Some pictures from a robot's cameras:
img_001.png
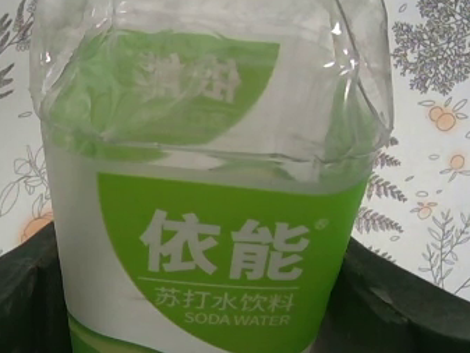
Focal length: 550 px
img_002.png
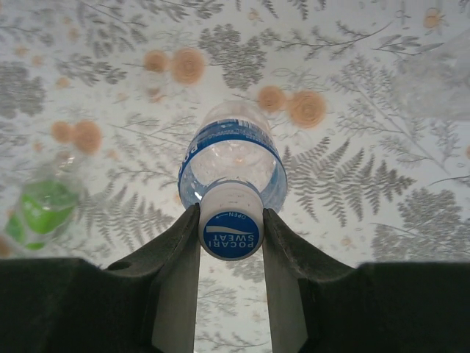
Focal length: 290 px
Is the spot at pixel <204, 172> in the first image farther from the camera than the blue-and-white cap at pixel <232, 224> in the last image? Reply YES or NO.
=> NO
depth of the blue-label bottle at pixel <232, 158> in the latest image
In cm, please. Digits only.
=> 15.6
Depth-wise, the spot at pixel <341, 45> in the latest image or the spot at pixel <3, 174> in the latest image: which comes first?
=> spot at pixel <341, 45> in the latest image
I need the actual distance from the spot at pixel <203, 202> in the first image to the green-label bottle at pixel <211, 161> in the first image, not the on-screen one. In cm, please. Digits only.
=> 0.7
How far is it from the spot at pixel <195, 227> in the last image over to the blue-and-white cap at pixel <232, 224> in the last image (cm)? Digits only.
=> 1.6
